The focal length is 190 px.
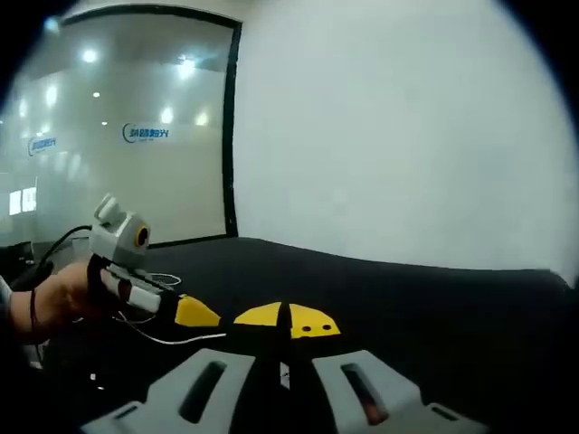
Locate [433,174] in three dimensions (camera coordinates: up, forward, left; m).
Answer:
(0.092, 0.324, -0.319)

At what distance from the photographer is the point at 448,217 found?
0.308m

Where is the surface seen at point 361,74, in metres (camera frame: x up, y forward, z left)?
(0.401, 0.405, -0.208)

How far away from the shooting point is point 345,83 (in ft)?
1.473

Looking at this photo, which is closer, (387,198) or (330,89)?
(387,198)

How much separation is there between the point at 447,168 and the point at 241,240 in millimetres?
786

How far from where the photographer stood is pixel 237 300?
0.966 ft

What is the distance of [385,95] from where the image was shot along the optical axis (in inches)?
14.65

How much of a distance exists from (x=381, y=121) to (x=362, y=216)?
0.831 ft

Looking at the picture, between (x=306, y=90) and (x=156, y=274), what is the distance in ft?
2.361

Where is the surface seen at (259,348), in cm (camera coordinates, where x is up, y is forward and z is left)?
(-5.2, 6.1, 1.1)

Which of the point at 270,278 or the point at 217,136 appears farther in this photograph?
the point at 217,136

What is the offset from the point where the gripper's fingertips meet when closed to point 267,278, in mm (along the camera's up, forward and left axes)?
(-78, 267, 56)

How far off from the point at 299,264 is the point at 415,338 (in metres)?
0.346

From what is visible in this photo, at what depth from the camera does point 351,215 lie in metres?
0.497

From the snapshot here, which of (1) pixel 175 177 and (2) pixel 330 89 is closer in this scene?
(2) pixel 330 89

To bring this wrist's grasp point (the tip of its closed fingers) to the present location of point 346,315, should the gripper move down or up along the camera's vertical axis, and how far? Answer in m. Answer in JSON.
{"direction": "down", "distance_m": 0.084}

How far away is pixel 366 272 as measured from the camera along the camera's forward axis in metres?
0.379

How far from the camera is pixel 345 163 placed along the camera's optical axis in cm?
49.4

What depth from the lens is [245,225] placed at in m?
0.898

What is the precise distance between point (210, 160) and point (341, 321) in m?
0.939

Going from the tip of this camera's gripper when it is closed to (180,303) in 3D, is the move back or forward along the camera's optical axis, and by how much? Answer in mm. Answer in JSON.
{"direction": "forward", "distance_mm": 34}

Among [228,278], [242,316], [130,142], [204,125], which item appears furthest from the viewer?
[204,125]

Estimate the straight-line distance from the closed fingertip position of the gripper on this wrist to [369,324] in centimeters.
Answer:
14.6

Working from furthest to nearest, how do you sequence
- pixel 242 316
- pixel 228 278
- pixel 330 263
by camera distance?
1. pixel 330 263
2. pixel 228 278
3. pixel 242 316

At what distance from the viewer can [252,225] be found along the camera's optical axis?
2.785 feet

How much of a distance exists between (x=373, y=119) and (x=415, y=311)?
438 millimetres
